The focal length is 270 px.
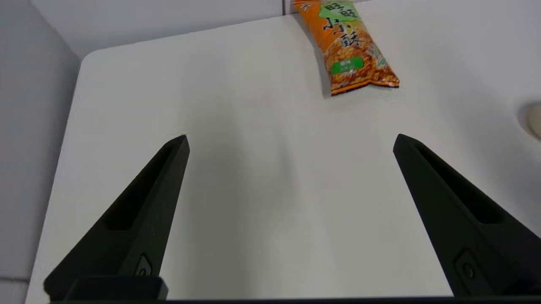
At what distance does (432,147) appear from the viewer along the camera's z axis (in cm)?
34.9

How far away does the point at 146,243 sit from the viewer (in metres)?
0.08

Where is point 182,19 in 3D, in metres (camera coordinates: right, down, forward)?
(-0.165, -0.243, 0.483)

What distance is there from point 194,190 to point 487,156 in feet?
1.21

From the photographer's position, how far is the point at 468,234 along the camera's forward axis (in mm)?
76

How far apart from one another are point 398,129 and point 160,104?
34.7 cm

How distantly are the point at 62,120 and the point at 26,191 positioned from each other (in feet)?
0.46

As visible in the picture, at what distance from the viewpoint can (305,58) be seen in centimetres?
44.2

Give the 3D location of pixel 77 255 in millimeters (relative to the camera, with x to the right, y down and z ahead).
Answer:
(-47, 24, 64)

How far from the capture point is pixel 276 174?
1.135 ft

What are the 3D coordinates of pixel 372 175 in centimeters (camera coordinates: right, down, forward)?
(12.1, 2.4, 33.7)

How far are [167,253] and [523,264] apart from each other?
1.031 feet

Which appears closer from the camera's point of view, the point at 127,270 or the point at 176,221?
the point at 127,270

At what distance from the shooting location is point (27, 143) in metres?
0.35

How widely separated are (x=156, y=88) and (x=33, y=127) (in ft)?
0.55

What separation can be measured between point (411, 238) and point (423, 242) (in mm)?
13

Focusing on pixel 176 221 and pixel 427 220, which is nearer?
pixel 427 220

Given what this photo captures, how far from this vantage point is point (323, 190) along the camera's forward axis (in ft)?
1.09

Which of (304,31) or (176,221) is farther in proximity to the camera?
(304,31)

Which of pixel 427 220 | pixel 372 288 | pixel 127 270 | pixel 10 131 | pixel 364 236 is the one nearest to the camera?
pixel 127 270

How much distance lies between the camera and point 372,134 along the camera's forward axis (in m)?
0.36

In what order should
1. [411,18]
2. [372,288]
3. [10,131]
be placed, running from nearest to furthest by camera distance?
1. [372,288]
2. [10,131]
3. [411,18]

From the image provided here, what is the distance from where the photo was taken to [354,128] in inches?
14.63
